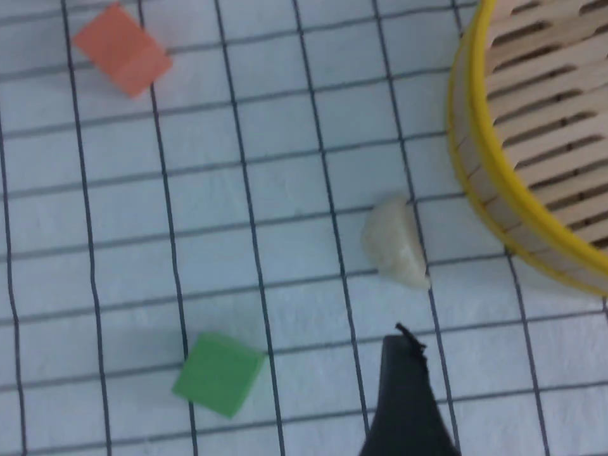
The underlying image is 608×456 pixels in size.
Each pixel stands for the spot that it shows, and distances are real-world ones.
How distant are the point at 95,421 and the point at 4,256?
0.365ft

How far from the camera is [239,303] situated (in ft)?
1.08

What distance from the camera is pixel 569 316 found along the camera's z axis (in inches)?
12.95

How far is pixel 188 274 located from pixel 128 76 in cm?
11.8

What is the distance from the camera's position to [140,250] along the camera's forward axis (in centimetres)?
33.8

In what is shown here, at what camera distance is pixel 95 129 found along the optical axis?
1.157 feet

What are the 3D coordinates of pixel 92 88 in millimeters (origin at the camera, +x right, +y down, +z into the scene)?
(-130, -86, 357)

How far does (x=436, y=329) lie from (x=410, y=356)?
0.23 meters

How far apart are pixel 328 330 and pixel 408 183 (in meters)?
0.10

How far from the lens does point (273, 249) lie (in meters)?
0.33

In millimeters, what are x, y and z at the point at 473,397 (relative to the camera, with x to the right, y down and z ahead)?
(96, 96, 324)

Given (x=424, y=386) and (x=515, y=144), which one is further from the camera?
(x=515, y=144)

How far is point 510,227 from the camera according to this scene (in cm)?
30.0

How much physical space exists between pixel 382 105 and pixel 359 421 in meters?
0.18

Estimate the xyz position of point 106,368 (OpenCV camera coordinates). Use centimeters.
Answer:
(-11.2, 8.0, 32.5)

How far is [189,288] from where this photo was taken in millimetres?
332

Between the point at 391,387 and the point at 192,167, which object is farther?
the point at 192,167

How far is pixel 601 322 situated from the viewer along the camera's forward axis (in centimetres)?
32.7

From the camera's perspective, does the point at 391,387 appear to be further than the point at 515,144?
No

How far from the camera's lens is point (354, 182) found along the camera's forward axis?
1.113 feet

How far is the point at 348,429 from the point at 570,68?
0.806ft
